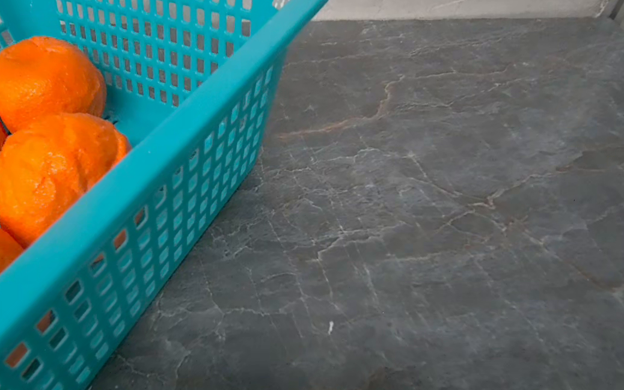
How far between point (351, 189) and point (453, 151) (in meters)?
0.08

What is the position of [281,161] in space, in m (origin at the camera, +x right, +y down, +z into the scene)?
(-0.022, -0.020, 0.263)

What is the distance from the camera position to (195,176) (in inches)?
6.43

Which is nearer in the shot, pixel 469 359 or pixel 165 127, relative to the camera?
pixel 165 127

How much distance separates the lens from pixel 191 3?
0.773 ft

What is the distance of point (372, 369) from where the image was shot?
0.597 feet

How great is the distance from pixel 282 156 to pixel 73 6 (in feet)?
0.56

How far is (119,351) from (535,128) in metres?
0.29

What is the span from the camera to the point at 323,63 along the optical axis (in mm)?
344

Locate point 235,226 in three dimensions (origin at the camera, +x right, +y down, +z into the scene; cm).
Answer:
(-4.5, 1.7, 22.5)

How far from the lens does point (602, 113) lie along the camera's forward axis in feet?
1.03

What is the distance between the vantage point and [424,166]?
0.27 m

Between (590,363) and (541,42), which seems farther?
(541,42)

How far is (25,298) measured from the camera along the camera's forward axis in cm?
8.0

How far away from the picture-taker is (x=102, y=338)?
151 millimetres

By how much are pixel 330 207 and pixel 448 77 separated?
0.535 feet

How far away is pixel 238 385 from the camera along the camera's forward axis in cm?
17.1

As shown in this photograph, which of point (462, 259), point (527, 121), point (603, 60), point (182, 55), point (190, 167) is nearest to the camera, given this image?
point (190, 167)

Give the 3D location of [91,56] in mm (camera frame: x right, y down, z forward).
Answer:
(-157, -92, 267)

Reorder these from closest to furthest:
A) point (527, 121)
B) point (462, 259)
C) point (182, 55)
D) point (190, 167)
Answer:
point (190, 167), point (462, 259), point (182, 55), point (527, 121)

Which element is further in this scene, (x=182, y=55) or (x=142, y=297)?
(x=182, y=55)

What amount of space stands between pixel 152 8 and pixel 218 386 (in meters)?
0.21

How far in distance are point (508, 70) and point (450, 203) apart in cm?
15.5
